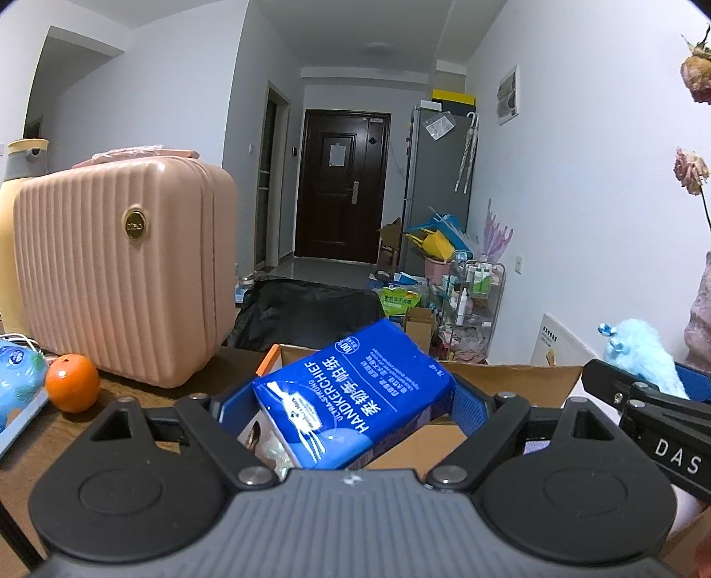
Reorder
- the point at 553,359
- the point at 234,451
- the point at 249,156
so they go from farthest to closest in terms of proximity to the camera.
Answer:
1. the point at 249,156
2. the point at 553,359
3. the point at 234,451

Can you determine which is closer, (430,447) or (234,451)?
(234,451)

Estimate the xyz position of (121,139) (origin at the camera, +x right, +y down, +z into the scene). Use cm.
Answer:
(-214.3, -144.6, 224.7)

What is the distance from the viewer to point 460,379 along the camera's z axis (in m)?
0.136

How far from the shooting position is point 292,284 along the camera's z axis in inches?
46.29

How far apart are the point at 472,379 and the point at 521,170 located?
1718mm

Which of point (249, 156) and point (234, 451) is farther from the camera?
point (249, 156)

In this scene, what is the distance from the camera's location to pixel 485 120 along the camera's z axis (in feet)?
7.266

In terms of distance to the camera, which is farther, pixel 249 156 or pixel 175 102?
pixel 249 156

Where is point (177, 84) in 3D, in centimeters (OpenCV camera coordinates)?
(-149.2, -179.9, 209.2)

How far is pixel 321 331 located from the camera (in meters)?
1.107

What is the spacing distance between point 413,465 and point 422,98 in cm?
468.7

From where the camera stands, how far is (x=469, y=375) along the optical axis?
301 mm

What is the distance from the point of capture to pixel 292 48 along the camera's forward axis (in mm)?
3134

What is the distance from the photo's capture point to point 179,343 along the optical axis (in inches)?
11.21

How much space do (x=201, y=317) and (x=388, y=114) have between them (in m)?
4.550

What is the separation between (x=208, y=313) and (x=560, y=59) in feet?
5.531

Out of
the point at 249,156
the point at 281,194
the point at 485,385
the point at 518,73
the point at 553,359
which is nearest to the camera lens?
the point at 485,385

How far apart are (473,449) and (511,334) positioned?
5.691ft

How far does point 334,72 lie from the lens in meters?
3.730

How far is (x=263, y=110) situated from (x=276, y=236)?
1.529 metres

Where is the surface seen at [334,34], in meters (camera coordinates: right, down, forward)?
(-0.209, -2.810, 2.732)

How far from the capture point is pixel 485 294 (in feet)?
5.635
